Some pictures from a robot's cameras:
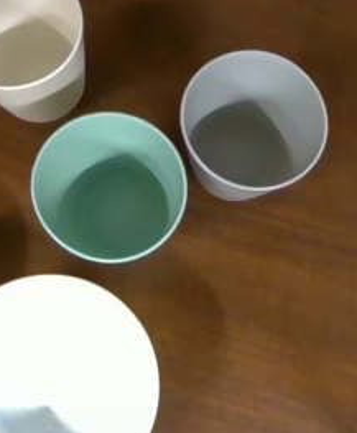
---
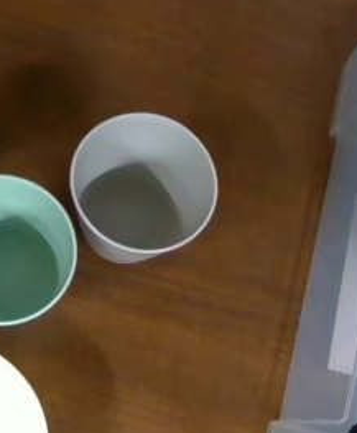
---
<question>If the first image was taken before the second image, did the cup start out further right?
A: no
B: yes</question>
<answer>B: yes</answer>
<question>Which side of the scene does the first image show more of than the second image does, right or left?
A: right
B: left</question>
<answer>B: left</answer>
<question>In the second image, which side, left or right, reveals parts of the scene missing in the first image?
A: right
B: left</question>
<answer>A: right</answer>
